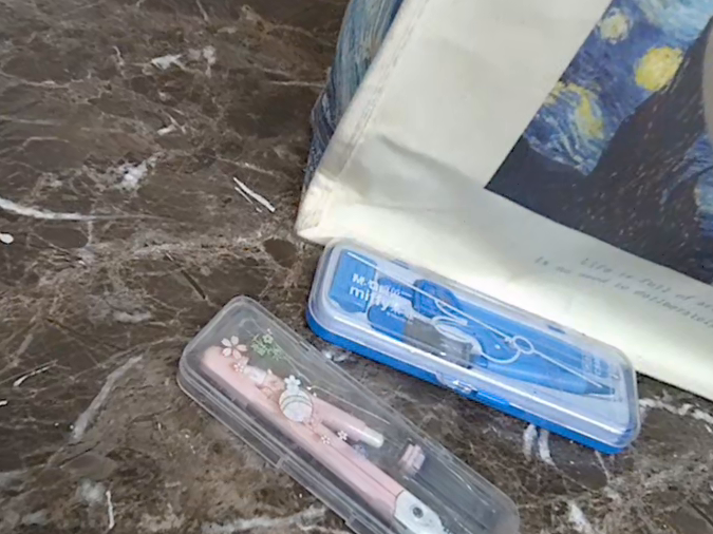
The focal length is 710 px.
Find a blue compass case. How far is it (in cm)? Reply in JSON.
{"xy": [473, 360], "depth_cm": 31.3}
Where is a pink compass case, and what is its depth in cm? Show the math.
Pixel: (345, 453)
Edge pixels: (317, 498), (391, 408)
Size in the image = sqrt((391 - 317)^2 + (498 - 408)^2) = 117 px
Real size ≈ 4.5 cm
Distance from the camera = focal length * real size / size in the image = 710 * 4.5 / 117 = 27.3 cm
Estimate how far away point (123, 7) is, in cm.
41.3
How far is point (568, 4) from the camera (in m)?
0.247
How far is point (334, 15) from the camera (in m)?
0.483
